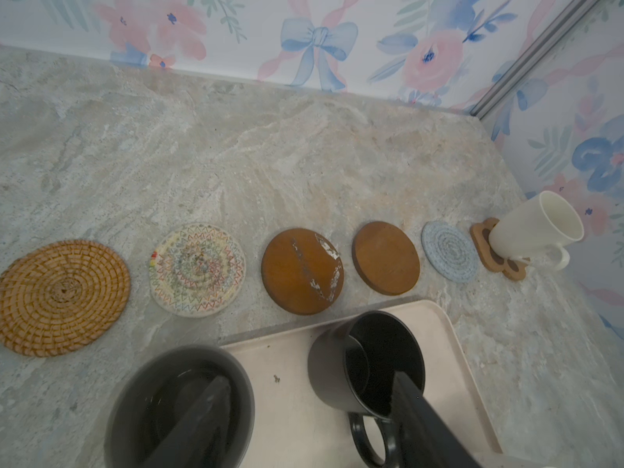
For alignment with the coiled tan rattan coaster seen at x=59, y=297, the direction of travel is left.
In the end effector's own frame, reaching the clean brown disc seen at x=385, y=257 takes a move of 0.12m to the right, 0.11m down and 0.27m forward.
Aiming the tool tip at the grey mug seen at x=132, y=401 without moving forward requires 0.10m to the left and 0.06m down.
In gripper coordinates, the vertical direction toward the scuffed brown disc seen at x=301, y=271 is down.
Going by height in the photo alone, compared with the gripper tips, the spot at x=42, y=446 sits lower.
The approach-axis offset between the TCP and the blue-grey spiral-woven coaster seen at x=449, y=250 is 0.32m.
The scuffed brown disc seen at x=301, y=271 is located 0.24m from the end effector's fingertips.
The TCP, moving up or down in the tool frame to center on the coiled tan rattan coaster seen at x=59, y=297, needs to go 0.07m down.
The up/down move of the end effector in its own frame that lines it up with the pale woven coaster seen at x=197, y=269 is 0.08m down.
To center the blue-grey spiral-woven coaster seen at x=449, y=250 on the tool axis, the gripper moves 0.24m to the right and 0.12m down.
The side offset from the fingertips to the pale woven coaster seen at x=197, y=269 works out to 0.12m to the left.
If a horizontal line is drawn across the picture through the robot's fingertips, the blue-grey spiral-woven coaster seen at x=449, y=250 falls above it.
